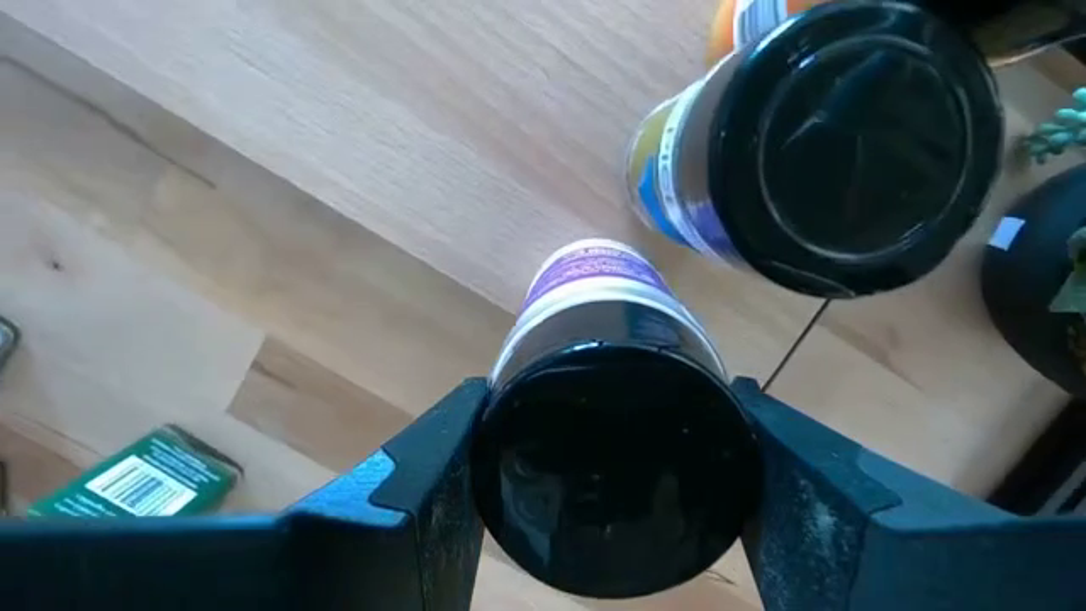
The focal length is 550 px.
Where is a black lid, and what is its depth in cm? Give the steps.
Location: (857, 145)
Opposite edges: (710, 149), (1000, 149)
Span in the image = 1000 - 710 = 290 px
Physical span ≈ 4.1 cm
Distance from the camera = focal length * physical span / span in the image = 550 * 4.1 / 290 = 7.8 cm
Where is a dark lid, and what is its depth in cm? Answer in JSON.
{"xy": [616, 464], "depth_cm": 8.1}
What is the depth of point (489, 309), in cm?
23.7
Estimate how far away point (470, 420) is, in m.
0.084
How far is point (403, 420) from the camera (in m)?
0.248
